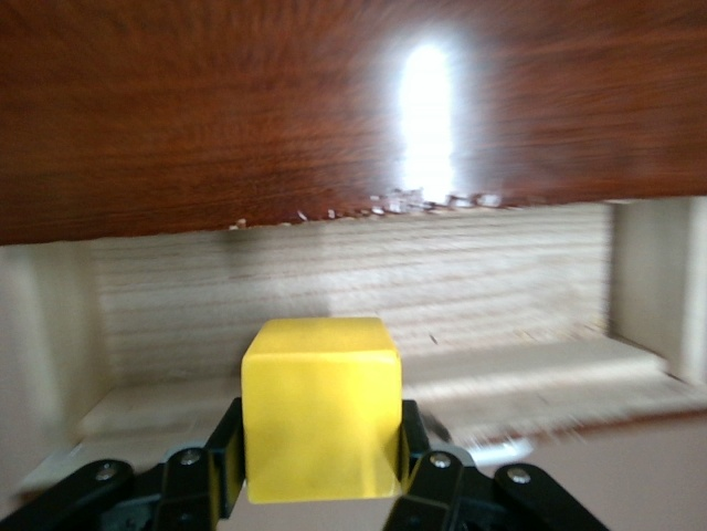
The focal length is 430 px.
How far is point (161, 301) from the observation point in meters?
0.232

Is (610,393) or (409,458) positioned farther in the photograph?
(610,393)

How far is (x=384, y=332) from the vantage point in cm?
16.2

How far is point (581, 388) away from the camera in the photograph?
0.220 meters

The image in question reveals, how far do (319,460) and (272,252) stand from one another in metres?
0.127

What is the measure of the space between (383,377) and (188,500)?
64 millimetres

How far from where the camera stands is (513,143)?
0.151m

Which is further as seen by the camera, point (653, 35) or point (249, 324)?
point (249, 324)

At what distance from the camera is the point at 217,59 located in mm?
138

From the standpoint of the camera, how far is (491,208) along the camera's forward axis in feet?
0.499

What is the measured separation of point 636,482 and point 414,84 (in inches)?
13.27

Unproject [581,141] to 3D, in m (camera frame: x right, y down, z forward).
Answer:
(0.082, -0.046, 0.154)

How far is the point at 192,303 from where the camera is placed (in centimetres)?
23.5

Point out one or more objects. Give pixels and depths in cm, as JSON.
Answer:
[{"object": "dark wooden box", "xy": [277, 100], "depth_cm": 14.1}, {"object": "block", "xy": [322, 404], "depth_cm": 13.5}, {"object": "pale tray", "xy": [333, 288], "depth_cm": 24.3}]

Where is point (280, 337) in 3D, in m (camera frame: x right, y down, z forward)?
(-0.027, 0.025, 0.153)

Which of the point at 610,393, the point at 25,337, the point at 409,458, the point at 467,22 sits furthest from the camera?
the point at 610,393

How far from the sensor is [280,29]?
13.8 centimetres

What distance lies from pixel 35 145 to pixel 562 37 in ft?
0.591
